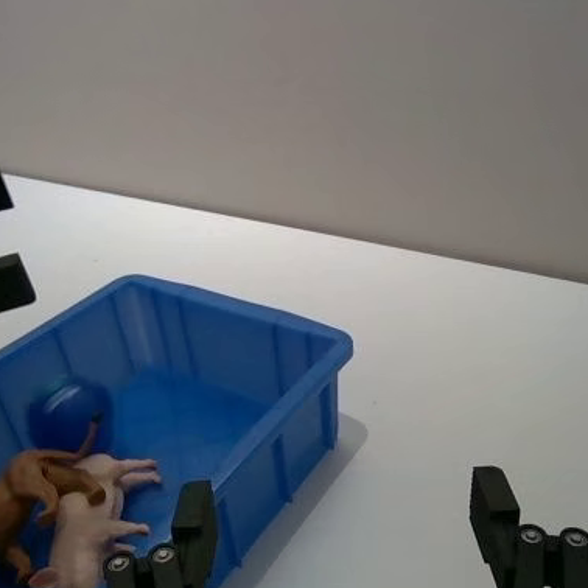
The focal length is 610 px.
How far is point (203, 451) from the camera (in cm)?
36.8
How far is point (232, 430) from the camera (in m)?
0.38
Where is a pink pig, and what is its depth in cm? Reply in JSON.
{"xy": [87, 529], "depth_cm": 28.9}
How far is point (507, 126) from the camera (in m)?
0.48
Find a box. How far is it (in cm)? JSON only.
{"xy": [223, 385], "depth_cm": 41.0}
